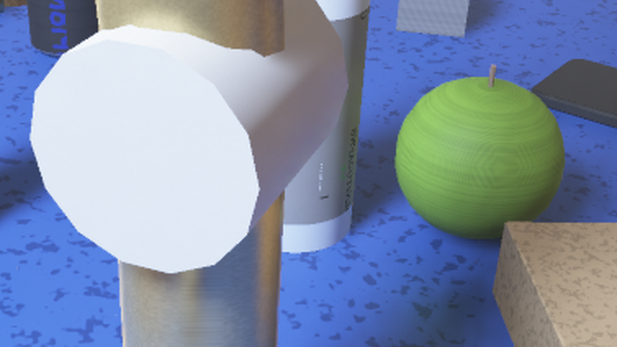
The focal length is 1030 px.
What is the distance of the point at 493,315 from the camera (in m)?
0.44

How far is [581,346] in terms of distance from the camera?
0.36m

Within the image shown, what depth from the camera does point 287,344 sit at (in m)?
0.42

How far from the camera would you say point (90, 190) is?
0.25 m

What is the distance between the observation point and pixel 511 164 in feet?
1.49
